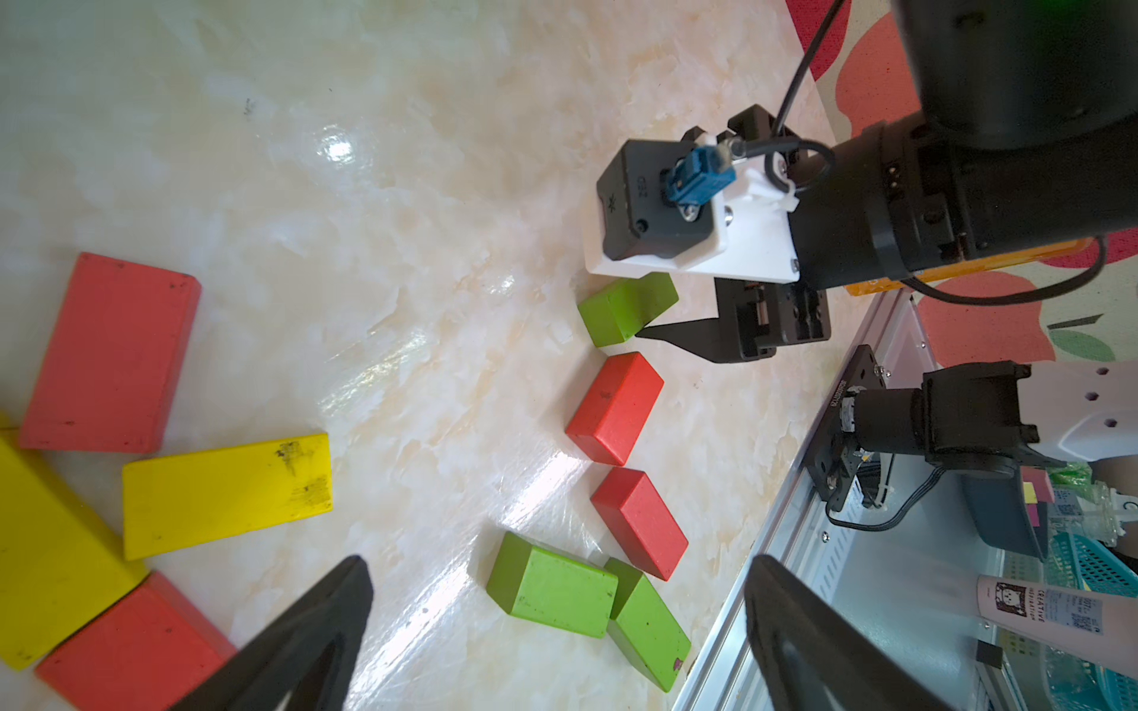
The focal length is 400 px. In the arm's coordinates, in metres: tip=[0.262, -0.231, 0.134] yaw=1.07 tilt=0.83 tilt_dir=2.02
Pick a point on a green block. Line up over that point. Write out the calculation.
Green block: at (543, 586)
Where the gripper would land: (428, 496)
Offset right in the picture: about 0.050 m
Offset up in the picture: about -0.040 m
Picture right, in the arm's axes = (cos(yaw), sin(yaw)) = (cos(1.07), sin(1.07)) = (0.480, 0.877)
Picture up, in the arm's axes = (-sin(yaw), cos(yaw)) = (-0.877, 0.480)
Move = offset right * picture right + offset up * picture up = 0.050 * (0.480, 0.877) + (-0.040) * (-0.877, 0.480) = (0.059, 0.025) m
New position = tip + move = (0.262, -0.231) + (0.059, 0.025) = (0.321, -0.206) m
Distance to move = sqrt(0.059^2 + 0.025^2) = 0.064 m
Already lined up (within 0.02 m)? 0.064 >= 0.02, so no
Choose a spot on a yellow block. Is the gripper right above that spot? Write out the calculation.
Yellow block: at (203, 497)
Where the gripper would land: (428, 496)
Offset right in the picture: about -0.083 m
Offset up in the picture: about 0.009 m
Picture right, in the arm's axes = (cos(yaw), sin(yaw)) = (cos(1.07), sin(1.07)) = (0.480, 0.877)
Picture up, in the arm's axes = (-sin(yaw), cos(yaw)) = (-0.877, 0.480)
Move = offset right * picture right + offset up * picture up = -0.083 * (0.480, 0.877) + 0.009 * (-0.877, 0.480) = (-0.048, -0.068) m
New position = tip + move = (0.262, -0.231) + (-0.048, -0.068) = (0.214, -0.299) m
Distance to move = sqrt((-0.048)^2 + (-0.068)^2) = 0.083 m
Lined up (within 0.02 m)? 0.083 >= 0.02, so no
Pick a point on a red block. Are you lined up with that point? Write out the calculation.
Red block: at (116, 349)
Where the gripper would land: (428, 496)
Offset right in the picture: about -0.111 m
Offset up in the picture: about 0.057 m
Picture right, in the arm's axes = (cos(yaw), sin(yaw)) = (cos(1.07), sin(1.07)) = (0.480, 0.877)
Picture up, in the arm's axes = (-sin(yaw), cos(yaw)) = (-0.877, 0.480)
Move = offset right * picture right + offset up * picture up = -0.111 * (0.480, 0.877) + 0.057 * (-0.877, 0.480) = (-0.103, -0.070) m
New position = tip + move = (0.262, -0.231) + (-0.103, -0.070) = (0.159, -0.301) m
Distance to move = sqrt((-0.103)^2 + (-0.070)^2) = 0.125 m
Lined up (within 0.02 m)? 0.125 >= 0.02, so no
